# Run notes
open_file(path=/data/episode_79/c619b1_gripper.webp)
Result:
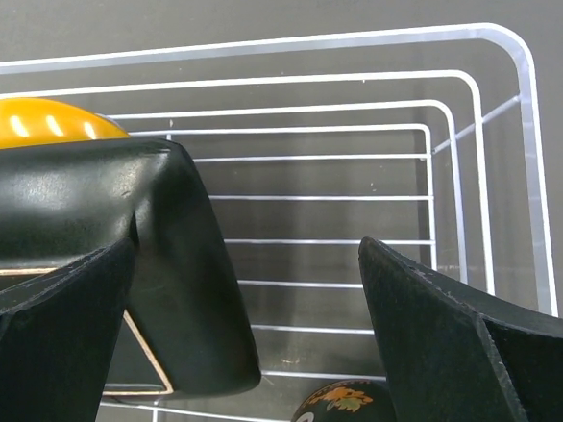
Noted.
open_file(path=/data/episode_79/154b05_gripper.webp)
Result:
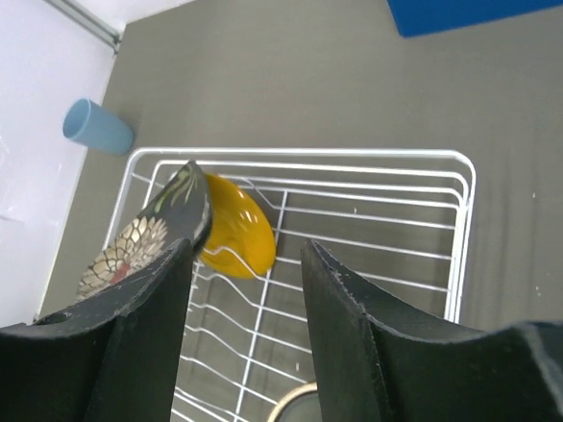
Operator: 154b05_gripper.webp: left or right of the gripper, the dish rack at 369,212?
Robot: right
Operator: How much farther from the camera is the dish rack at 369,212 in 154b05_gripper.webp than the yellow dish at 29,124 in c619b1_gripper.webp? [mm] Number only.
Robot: 224
